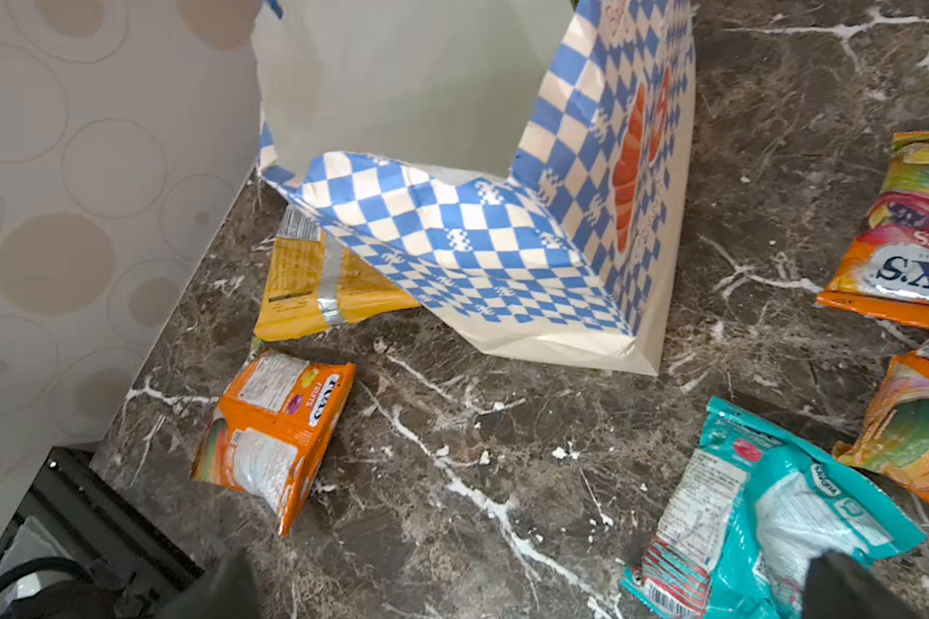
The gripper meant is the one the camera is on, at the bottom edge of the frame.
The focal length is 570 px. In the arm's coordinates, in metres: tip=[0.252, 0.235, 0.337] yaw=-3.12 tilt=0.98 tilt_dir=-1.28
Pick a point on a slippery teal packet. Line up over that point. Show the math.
Slippery teal packet: at (763, 506)
Going straight down, the gripper lands at: (711, 576)
Offset right in the picture ≈ 0.033 m
Offset up in the picture ≈ 0.035 m
Picture right, in the arm's axes = (cos(yaw), sin(yaw)) = (cos(-3.12), sin(-3.12)) = (-1.000, -0.022)
Picture up, in the arm's axes = (-sin(yaw), cos(yaw)) = (0.022, -1.000)
Move = offset right · picture right + offset up · picture up = 0.033 · (-1.000, -0.022) + 0.035 · (0.022, -1.000) = (-0.032, -0.036) m
New position = tip + move = (0.252, 0.235) + (-0.032, -0.036) = (0.220, 0.199) m
Length of the move = √((-0.032)² + (-0.036)²) = 0.048 m
Lined up before moving (within 0.02 m)? 0.048 ≥ 0.02, so no
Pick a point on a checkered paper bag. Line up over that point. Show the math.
Checkered paper bag: at (414, 61)
Going straight down, the gripper lands at: (711, 576)
Offset right in the picture ≈ -0.141 m
Offset up in the picture ≈ 0.285 m
Picture right, in the arm's axes = (cos(yaw), sin(yaw)) = (cos(-3.12), sin(-3.12)) = (-1.000, -0.022)
Picture up, in the arm's axes = (-sin(yaw), cos(yaw)) = (0.022, -1.000)
Move = offset right · picture right + offset up · picture up = -0.141 · (-1.000, -0.022) + 0.285 · (0.022, -1.000) = (0.147, -0.282) m
New position = tip + move = (0.252, 0.235) + (0.147, -0.282) = (0.399, -0.047) m
Length of the move = √(0.147² + (-0.282)²) = 0.318 m
Lined up before moving (within 0.02 m)? 0.318 ≥ 0.02, so no
